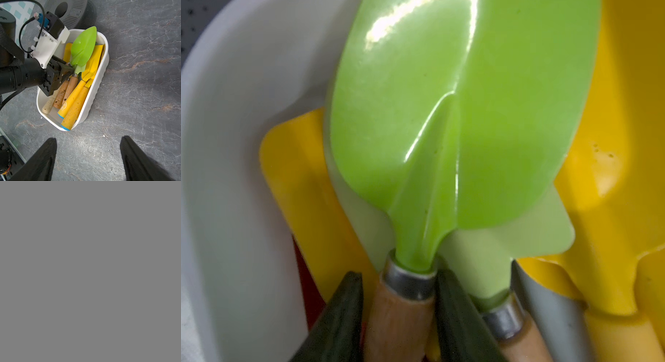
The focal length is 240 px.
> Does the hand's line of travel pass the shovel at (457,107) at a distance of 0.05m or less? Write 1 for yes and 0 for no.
0
